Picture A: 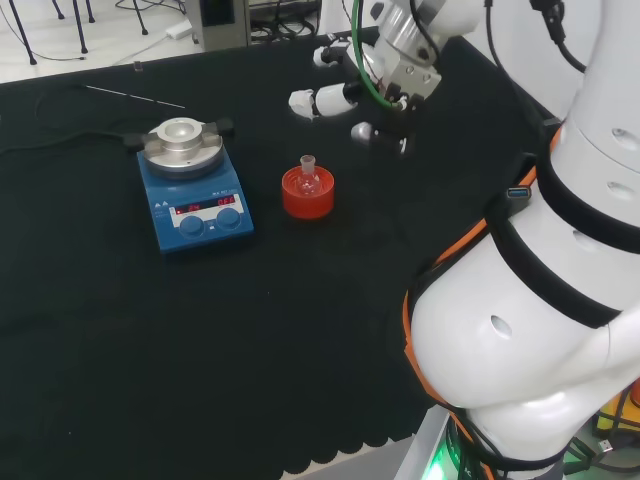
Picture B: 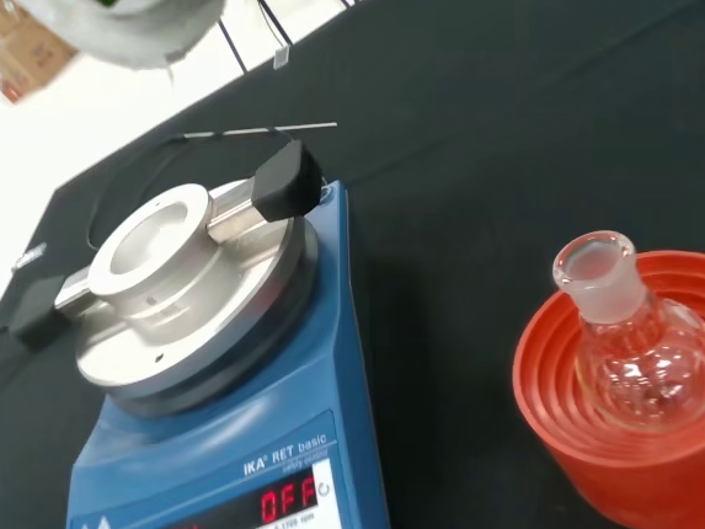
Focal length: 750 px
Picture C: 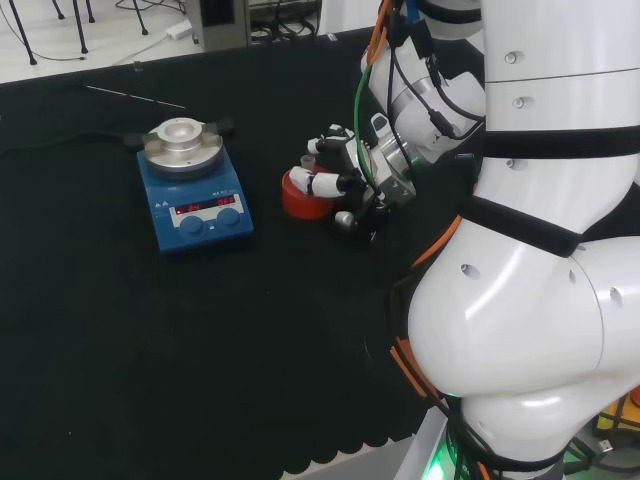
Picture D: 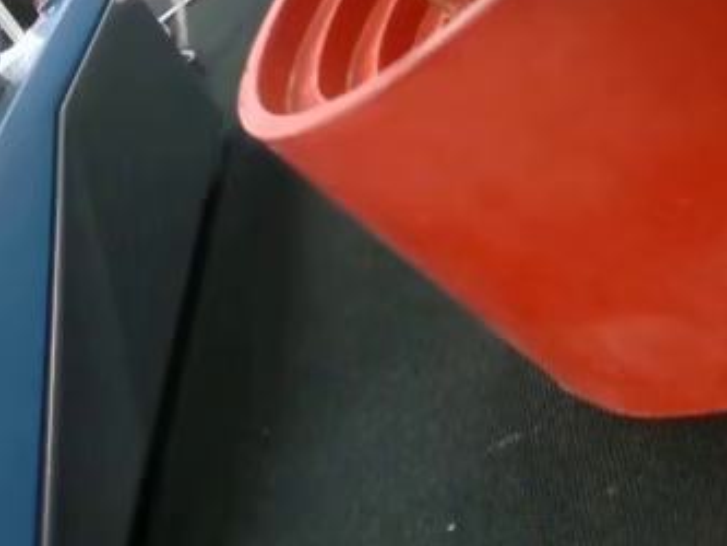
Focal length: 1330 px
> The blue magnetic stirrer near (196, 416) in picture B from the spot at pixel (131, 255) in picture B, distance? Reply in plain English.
Going straight from the blue magnetic stirrer near (196, 416) in picture B to the spot at pixel (131, 255) in picture B covers 9.6 cm.
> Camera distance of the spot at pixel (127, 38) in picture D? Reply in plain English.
The camera sees the spot at pixel (127, 38) in picture D at a depth of 33.3 cm.
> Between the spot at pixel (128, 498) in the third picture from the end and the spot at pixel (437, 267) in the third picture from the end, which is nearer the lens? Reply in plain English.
Of the spot at pixel (128, 498) in the third picture from the end and the spot at pixel (437, 267) in the third picture from the end, the one nearer the lens is the spot at pixel (128, 498) in the third picture from the end.
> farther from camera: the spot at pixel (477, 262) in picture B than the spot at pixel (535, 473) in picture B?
yes
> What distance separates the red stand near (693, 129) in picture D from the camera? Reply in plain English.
The camera sees the red stand near (693, 129) in picture D at a depth of 10.8 cm.
